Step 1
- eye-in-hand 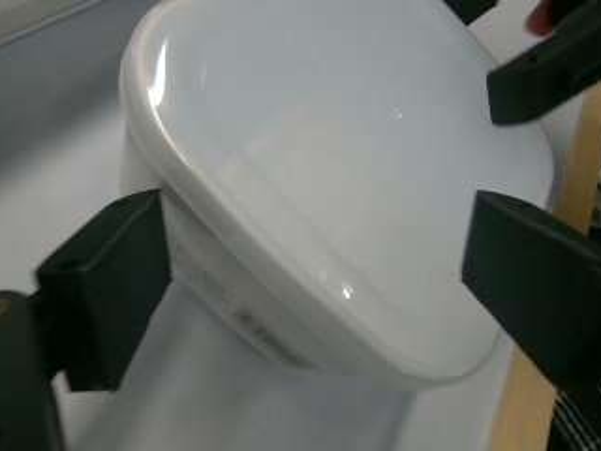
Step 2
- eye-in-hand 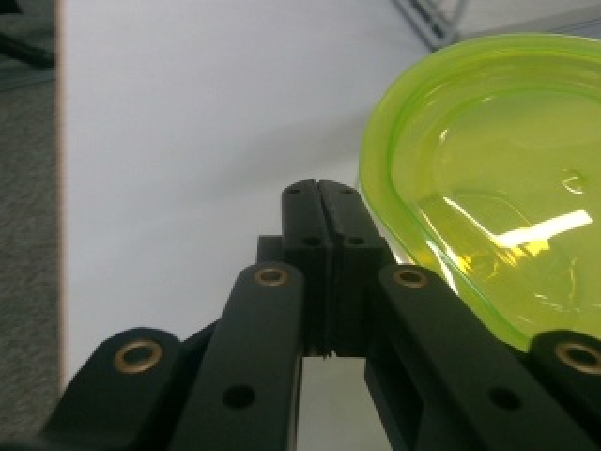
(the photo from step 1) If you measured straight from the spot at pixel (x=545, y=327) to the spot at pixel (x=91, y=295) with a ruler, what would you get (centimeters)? 8.6 centimeters
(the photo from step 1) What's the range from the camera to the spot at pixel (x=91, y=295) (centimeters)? 6.8 centimeters
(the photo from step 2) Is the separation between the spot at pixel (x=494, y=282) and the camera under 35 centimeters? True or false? True
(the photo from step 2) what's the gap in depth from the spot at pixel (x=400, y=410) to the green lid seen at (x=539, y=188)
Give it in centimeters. 9.6 centimeters
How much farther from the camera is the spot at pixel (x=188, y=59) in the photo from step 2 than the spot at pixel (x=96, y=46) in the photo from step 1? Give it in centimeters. 4.0 centimeters
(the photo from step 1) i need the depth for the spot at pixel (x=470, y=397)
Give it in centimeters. 16.6 centimeters
